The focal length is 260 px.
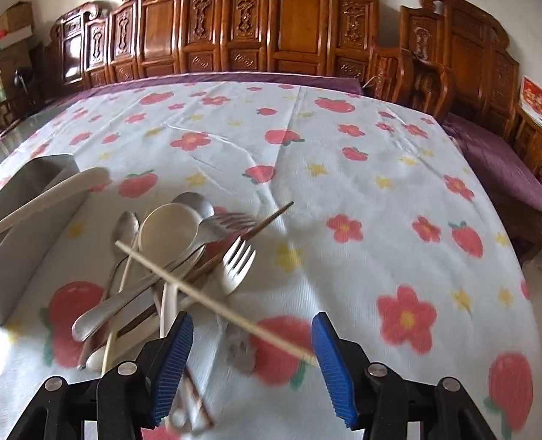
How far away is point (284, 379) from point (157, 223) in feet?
0.494

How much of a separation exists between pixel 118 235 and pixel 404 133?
454 millimetres

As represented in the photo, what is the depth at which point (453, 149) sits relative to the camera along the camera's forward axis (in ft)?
1.302

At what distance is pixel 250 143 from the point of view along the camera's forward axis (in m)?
0.339

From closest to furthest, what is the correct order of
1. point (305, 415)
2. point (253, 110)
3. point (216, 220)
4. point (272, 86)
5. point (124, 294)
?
point (305, 415)
point (124, 294)
point (216, 220)
point (253, 110)
point (272, 86)

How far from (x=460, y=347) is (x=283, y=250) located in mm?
172

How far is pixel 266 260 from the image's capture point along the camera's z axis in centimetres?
20.6

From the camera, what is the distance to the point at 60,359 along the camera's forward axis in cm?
13.0

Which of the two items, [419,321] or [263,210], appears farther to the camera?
[263,210]

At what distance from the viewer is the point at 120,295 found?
0.529ft

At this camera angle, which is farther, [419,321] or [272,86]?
[272,86]

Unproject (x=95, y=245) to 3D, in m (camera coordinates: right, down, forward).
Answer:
(-0.166, 0.020, 0.210)

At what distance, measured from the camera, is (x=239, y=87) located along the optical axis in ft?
1.742

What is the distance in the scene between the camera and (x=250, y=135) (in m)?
0.355

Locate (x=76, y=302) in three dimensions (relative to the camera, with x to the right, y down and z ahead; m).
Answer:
(-0.161, 0.064, 0.167)

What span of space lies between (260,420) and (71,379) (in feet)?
0.456

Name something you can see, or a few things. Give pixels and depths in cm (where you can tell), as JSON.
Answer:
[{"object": "cream spoon", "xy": [27, 213]}, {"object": "white tablecloth", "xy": [340, 179], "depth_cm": 28.8}, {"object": "pale chopstick", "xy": [211, 303], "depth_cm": 17.2}]

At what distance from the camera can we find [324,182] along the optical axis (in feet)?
0.925
